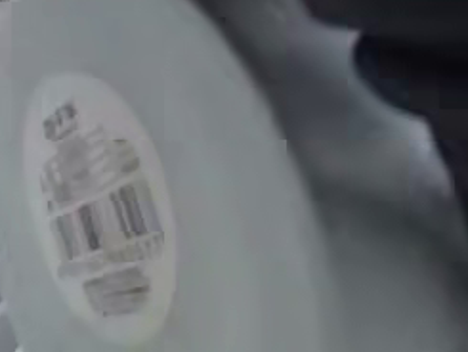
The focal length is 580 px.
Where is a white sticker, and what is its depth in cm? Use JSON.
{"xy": [94, 175], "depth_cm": 9.5}
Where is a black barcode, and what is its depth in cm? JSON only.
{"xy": [119, 215], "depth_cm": 9.3}
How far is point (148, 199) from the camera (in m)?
0.087
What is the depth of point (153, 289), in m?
0.090
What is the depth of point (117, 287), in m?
0.097
